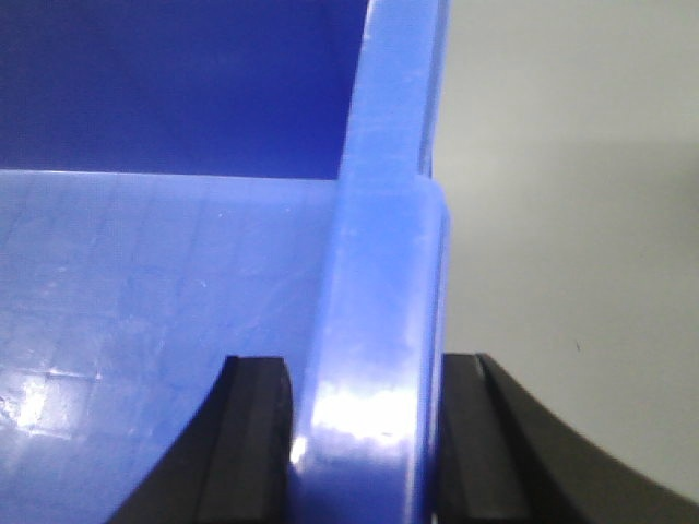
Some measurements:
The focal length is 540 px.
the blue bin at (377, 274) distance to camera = 10.0 cm
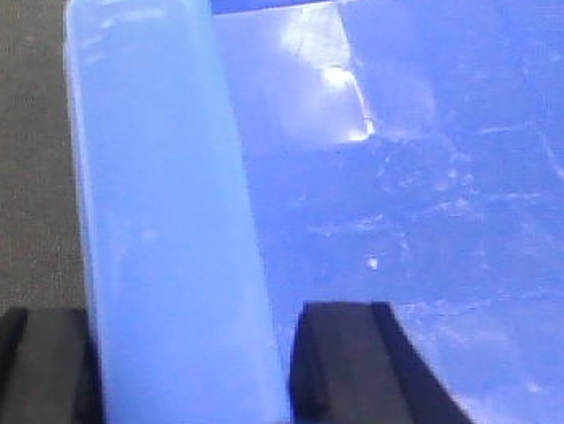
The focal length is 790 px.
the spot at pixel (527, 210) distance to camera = 30.1 cm
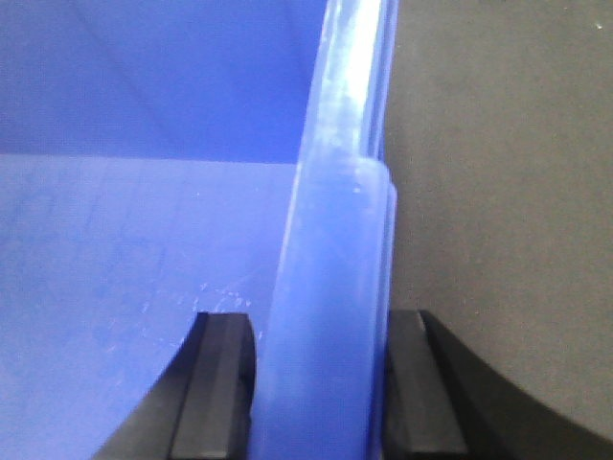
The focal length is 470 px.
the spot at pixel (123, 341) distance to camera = 26.4 cm
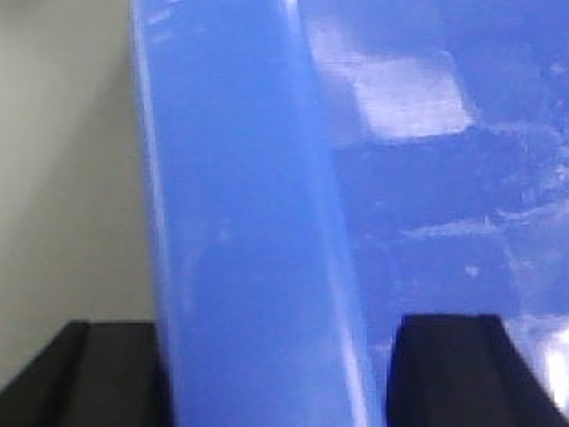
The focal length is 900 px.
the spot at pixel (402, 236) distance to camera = 28.5 cm
